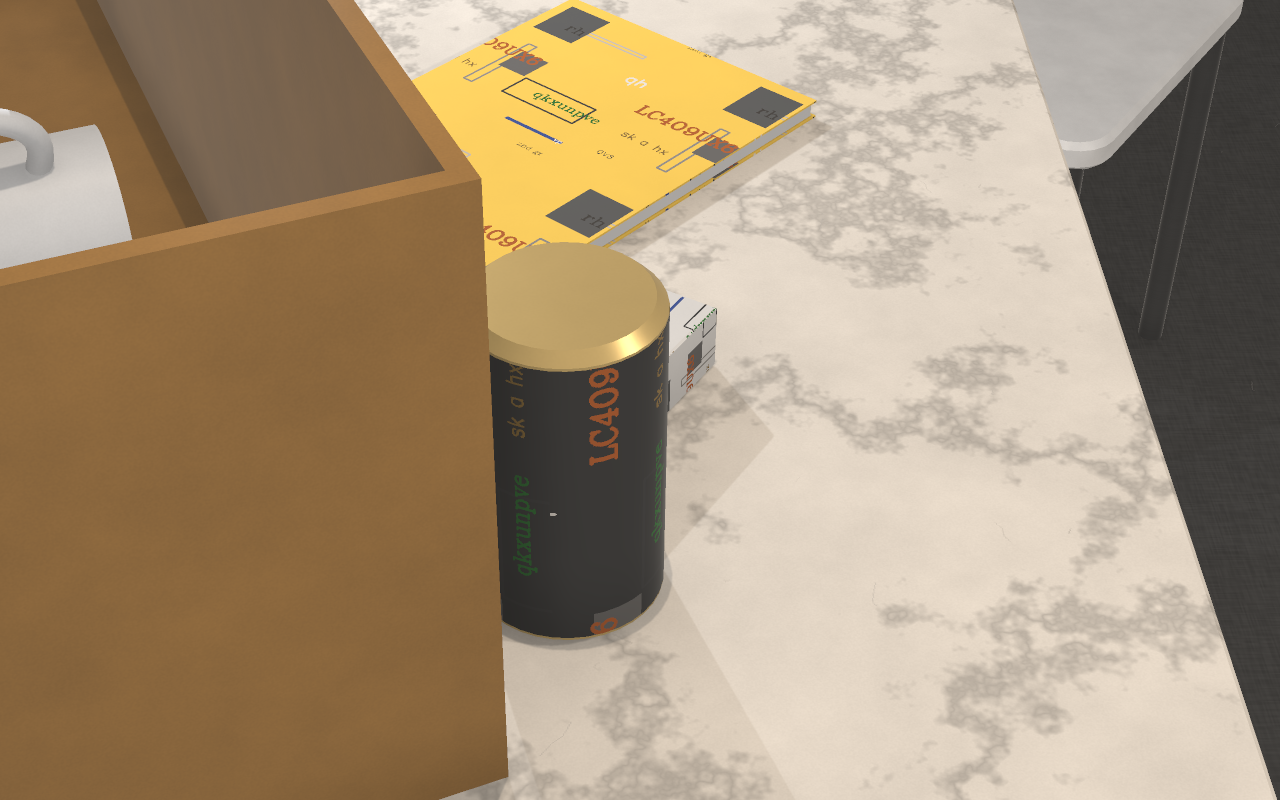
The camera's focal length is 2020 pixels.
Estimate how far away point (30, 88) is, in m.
0.96
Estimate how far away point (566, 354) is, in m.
0.60
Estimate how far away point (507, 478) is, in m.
0.64
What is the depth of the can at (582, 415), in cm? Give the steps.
Physical size ≈ 13.2 cm
Opposite edges: (575, 242), (593, 636)
Size in pixels = sqrt((593 - 575)^2 + (636 - 242)^2) = 394 px
Distance = focal length * physical size / size in pixels = 2020 * 13.2 / 394 = 67.7 cm
